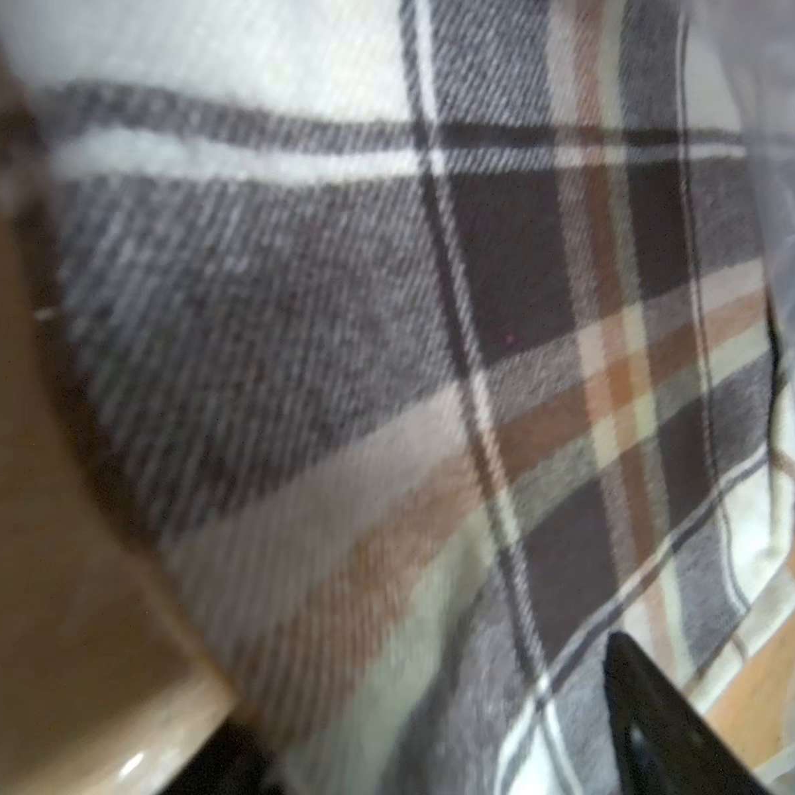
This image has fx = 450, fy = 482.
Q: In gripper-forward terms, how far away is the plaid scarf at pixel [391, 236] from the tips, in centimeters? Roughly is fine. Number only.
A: 3
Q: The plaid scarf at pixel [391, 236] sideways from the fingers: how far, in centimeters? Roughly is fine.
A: 1 left
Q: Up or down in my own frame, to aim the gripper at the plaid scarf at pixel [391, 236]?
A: up
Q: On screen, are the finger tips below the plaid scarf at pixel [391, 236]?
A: yes
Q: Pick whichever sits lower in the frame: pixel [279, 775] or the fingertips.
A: pixel [279, 775]
